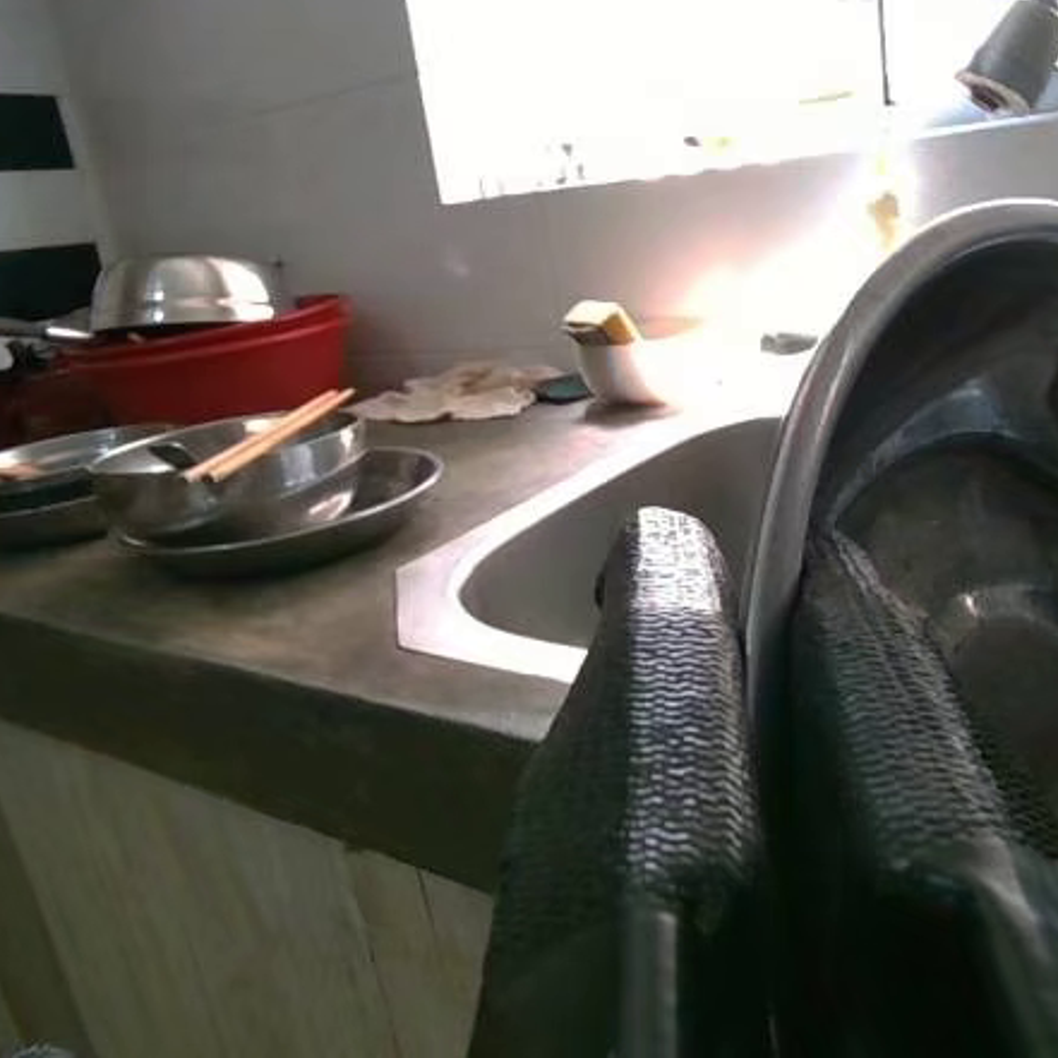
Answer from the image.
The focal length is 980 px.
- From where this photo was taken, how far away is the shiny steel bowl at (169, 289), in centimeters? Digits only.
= 91.1
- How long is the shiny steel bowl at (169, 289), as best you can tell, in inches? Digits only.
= 6.6
